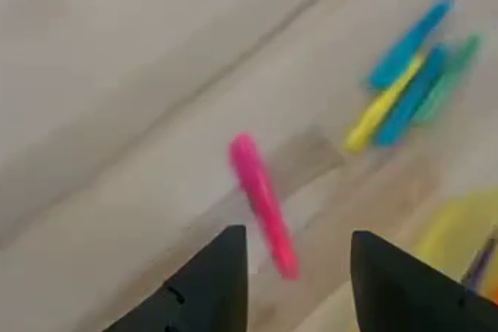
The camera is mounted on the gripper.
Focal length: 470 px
Q: Suppose the image is cut down the middle and the two halves trade places. Would the yellow marker seen at <360, 136> then sit in the left-hand half?
A) yes
B) no
A: A
Q: Turned upside down, would this picture show the blue marker seen at <398, 56> on the gripper's left?
A) no
B) yes
A: B
Q: Which way do you tap the neon pink marker seen at <249, 168>, left or right in this view, to open the gap between it and the green marker seen at <463, 54>?
A) left
B) right
A: A
Q: Annotating this image, I draw a line starting at the green marker seen at <463, 54> and ending at the gripper. Does it head left or right?
A) left
B) right
A: A
Q: Placing a thin print of this photo face up on a lightbox and looking down, which side would the blue marker seen at <398, 56> appear on: right or left?
A) left
B) right
A: B
Q: From the camera's view, which way should the gripper move to get away from the yellow marker seen at <360, 136>: left or right?
A) right
B) left
A: B
